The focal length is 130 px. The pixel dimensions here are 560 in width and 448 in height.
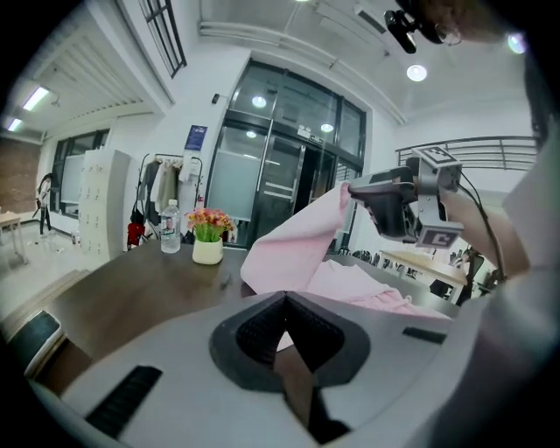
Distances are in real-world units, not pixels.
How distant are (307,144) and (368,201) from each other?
9.855 feet

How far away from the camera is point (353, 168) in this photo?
10.379 feet

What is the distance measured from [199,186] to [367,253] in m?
3.709

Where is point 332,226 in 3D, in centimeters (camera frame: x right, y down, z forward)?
(8.4, 0.1, 21.8)

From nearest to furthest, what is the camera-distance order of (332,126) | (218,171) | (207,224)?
(207,224) → (218,171) → (332,126)

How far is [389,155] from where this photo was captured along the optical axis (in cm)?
306.4

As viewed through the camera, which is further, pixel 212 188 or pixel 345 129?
pixel 345 129

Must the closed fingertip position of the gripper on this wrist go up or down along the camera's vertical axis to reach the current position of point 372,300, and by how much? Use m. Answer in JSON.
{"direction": "down", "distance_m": 0.175}

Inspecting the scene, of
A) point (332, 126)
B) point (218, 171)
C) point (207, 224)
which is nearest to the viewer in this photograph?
point (207, 224)

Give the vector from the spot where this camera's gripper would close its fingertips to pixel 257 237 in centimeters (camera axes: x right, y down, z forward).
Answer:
(-53.8, 19.5, 255.9)

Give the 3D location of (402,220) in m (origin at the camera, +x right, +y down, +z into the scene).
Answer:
(0.174, -0.008, 0.157)

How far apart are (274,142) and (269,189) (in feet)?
3.244

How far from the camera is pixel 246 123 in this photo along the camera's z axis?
2175 mm

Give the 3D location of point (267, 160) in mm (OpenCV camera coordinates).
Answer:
(-322, -1288, 2454)

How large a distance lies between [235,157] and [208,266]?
248.0cm

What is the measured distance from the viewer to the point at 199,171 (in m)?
1.844

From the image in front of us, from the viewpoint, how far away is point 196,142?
1.740 metres

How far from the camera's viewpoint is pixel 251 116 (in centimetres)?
213.3

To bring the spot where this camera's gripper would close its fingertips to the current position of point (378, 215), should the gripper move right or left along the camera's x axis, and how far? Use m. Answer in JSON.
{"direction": "right", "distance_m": 0.147}

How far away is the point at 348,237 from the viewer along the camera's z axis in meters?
3.403

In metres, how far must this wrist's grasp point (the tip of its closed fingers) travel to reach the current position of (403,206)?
0.190

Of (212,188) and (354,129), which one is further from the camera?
(354,129)

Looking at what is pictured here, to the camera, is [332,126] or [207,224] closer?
[207,224]

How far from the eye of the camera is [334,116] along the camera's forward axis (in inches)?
109.54

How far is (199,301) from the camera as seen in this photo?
0.241 meters

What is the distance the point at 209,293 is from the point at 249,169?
2.534 meters

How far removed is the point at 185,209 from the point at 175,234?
191.7cm
